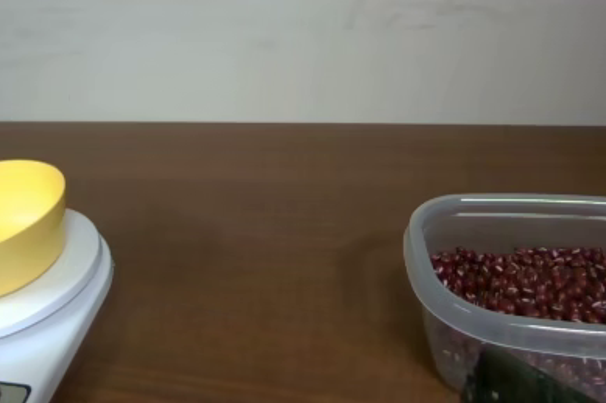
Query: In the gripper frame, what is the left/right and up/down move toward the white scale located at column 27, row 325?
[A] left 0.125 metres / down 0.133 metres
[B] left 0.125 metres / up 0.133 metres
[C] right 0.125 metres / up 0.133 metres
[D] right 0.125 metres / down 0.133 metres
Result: A
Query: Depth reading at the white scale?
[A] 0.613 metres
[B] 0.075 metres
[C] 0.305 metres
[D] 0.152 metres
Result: C
